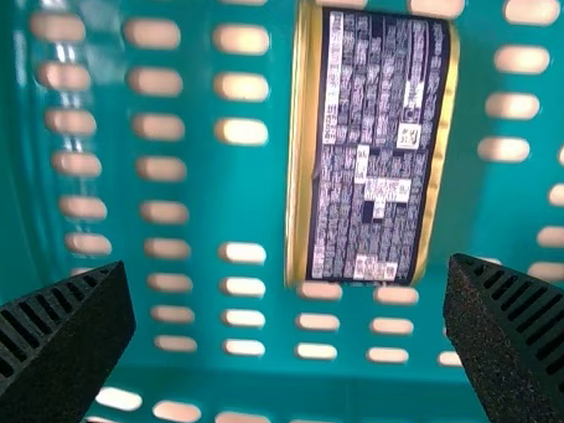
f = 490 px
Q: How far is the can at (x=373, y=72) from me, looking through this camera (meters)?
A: 0.15 meters
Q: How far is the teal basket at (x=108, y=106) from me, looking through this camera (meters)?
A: 0.20 meters
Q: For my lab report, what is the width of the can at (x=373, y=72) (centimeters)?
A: 5 centimeters
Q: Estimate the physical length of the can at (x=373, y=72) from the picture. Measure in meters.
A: 0.09 meters
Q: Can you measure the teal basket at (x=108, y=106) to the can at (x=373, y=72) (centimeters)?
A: 12 centimeters
